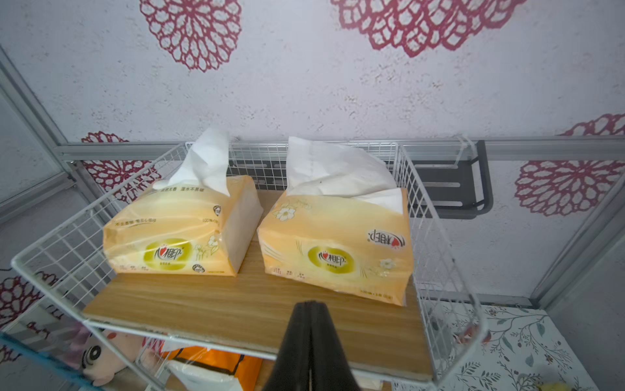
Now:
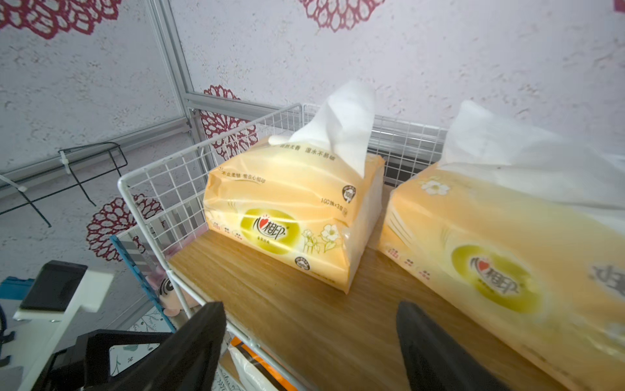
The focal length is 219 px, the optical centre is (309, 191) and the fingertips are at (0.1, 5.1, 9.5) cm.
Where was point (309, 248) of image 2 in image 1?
[200, 256]
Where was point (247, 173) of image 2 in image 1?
[139, 218]
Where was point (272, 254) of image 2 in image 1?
[174, 271]
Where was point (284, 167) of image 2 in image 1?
[167, 206]
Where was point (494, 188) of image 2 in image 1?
[320, 199]
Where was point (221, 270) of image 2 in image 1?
[135, 299]
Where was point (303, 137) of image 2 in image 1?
[177, 179]
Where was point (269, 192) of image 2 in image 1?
[161, 227]
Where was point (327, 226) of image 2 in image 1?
[212, 237]
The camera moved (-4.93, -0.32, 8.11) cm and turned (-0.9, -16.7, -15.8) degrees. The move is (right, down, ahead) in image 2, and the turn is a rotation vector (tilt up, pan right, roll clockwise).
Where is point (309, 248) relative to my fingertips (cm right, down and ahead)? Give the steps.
In image 1: (200, 256)
Lens distortion: small
Corrected for the turn = (200, 256) rotated by (0.9, 16.7, 15.8) degrees = (260, 225)
Parallax in x = 260 - 309 = -49 px
Pixels from centre = 260 - 309 = -49 px
Depth = (focal length * move right - pixels from centre * move ahead) / parallax = (219 * (-4.93) - (-49) * 8.11) / (-49) = (-1079.67 - (-397.39)) / (-49) = -682.28 / (-49) = 13.9 cm
Right of the camera ~ 0.0 cm
Down from the camera ~ 3.4 cm
Offset = (right, down, depth) - fingertips = (0.0, 3.4, 13.9) - (0.1, 5.1, 9.5) = (-0.1, -1.7, 4.4) cm
Between the fingers? no
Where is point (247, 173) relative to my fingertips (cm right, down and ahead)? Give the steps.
In image 1: (139, 218)
Lens distortion: small
Corrected for the turn = (139, 218) rotated by (0.9, 16.7, 15.8) degrees = (224, 179)
Parallax in x = 224 - 247 = -23 px
Pixels from centre = 224 - 309 = -85 px
Depth = (focal length * move right - pixels from centre * move ahead) / parallax = (219 * (-4.93) - (-85) * 8.11) / (-23) = (-1079.67 - (-689.35)) / (-23) = -390.32 / (-23) = 17.0 cm
Right of the camera = (x - centre x) * depth / focal length = (247 - 309) * 17.0 / 219 = -4.8 cm
Down from the camera = (y - centre y) * depth / focal length = (173 - 191) * 17.0 / 219 = -1.4 cm
Offset = (right, down, depth) - fingertips = (-4.8, -1.4, 17.0) - (0.1, 5.1, 9.5) = (-4.9, -6.5, 7.5) cm
Between the fingers? no
